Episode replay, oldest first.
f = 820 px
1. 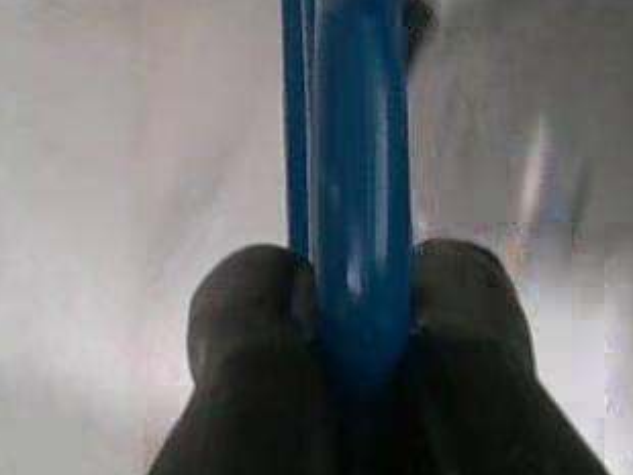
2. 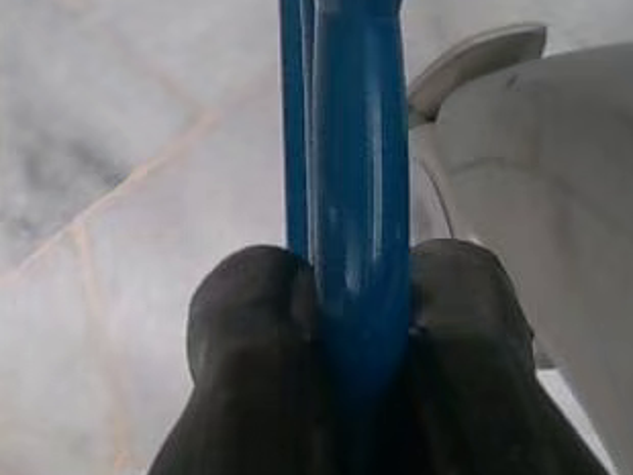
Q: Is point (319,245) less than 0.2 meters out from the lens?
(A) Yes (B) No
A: A
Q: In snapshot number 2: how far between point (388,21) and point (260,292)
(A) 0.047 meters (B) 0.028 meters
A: B
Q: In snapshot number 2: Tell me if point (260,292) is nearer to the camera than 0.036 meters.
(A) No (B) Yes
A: A
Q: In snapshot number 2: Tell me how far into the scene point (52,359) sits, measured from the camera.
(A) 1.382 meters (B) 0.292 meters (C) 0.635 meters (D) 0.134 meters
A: C
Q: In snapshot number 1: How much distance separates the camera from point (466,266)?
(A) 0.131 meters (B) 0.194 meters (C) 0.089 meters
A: C
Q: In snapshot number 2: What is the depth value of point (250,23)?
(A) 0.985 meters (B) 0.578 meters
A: B
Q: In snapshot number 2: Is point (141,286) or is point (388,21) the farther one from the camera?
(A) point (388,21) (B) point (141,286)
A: B
